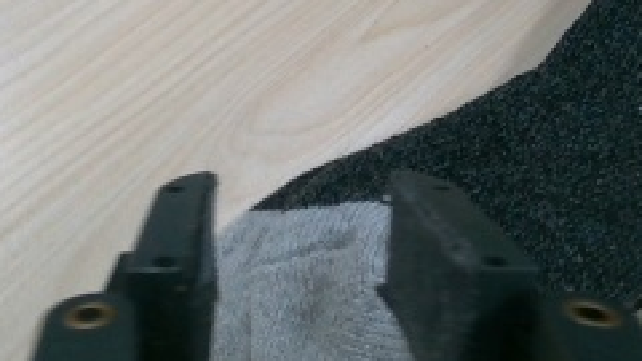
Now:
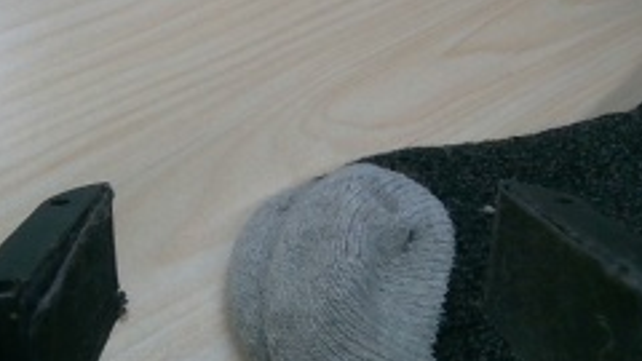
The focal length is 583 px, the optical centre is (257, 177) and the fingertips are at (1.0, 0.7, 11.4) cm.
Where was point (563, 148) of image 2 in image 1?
[483, 122]
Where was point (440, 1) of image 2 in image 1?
out of view
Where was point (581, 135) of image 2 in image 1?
[498, 104]
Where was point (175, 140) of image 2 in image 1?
[115, 182]
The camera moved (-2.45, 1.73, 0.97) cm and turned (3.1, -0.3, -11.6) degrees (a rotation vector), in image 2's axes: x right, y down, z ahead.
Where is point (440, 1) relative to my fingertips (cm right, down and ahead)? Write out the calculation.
Same point in image 1: out of view, so can't triangulate
Estimated depth ≈ 28.0 cm
Right of the camera = (x - centre x) × depth / focal length = (440 - 257) × 28.0 / 583 = 8.8 cm
Down from the camera = (y - centre y) × depth / focal length = (1 - 177) × 28.0 / 583 = -8.5 cm
Offset = (right, down, depth) - fingertips = (8.8, -8.5, 28.0) - (1.0, 0.7, 11.4) = (7.8, -9.2, 16.6) cm
Between the fingers? no
